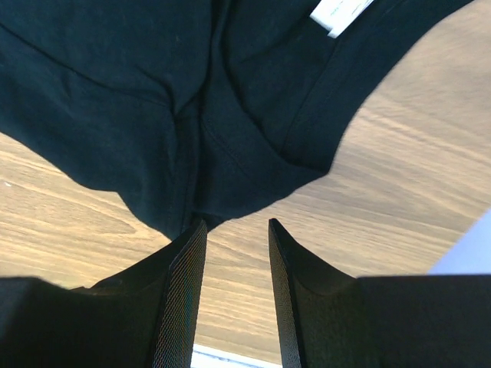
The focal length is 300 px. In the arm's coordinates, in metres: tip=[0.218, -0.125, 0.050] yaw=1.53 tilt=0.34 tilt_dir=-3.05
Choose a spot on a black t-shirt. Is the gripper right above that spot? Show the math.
Black t-shirt: pixel (203, 109)
Where the gripper would land: (239, 201)
Offset right in the picture ≈ -0.014 m
Offset up in the picture ≈ 0.051 m
Picture right, in the arm's axes = (cos(yaw), sin(yaw)) = (cos(1.53), sin(1.53)) = (0.041, 0.999)
Picture up, in the arm's axes = (-sin(yaw), cos(yaw)) = (-0.999, 0.041)
Move = offset right * picture right + offset up * picture up = -0.014 * (0.041, 0.999) + 0.051 * (-0.999, 0.041) = (-0.052, -0.012) m
New position = tip + move = (0.218, -0.125) + (-0.052, -0.012) = (0.166, -0.137) m
Distance to move = sqrt((-0.052)^2 + (-0.012)^2) = 0.053 m
Lined up (within 0.02 m)? 0.053 >= 0.02, so no
